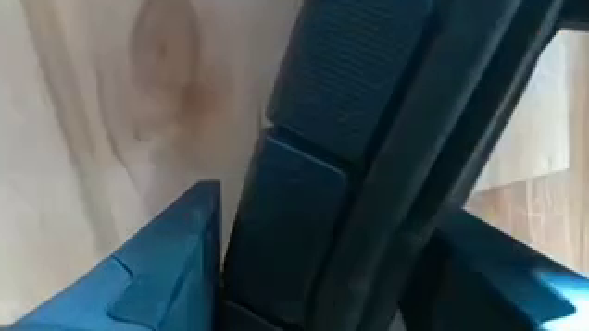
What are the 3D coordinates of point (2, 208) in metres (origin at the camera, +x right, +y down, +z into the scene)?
(-0.072, 0.011, 0.145)

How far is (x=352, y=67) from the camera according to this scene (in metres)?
0.08

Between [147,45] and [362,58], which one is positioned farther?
[147,45]

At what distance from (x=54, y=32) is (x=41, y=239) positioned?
53mm

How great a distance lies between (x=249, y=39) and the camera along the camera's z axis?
5.83 inches

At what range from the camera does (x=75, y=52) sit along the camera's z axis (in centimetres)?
13.8

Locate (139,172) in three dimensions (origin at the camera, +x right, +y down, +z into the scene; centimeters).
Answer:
(-4.0, 0.2, 15.2)

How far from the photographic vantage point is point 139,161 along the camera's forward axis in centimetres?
15.1

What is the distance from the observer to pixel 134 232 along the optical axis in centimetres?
15.6

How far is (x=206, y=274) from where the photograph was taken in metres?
0.08

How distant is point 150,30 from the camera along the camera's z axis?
0.14 metres

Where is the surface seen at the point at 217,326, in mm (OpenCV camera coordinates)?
(-12, 24, 92)

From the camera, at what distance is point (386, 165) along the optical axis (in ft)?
0.26

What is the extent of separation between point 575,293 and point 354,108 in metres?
0.03

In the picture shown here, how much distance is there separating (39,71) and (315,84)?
0.09 meters

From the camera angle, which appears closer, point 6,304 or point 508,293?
point 508,293

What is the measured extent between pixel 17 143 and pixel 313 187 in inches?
3.61

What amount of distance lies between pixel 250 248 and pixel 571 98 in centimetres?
13.0

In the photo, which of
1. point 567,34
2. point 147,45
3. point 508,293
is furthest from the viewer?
point 567,34

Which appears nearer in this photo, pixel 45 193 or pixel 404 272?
pixel 404 272

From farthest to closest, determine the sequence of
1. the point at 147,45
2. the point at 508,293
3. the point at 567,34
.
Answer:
the point at 567,34, the point at 147,45, the point at 508,293

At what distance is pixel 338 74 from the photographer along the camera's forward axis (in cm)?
7.6
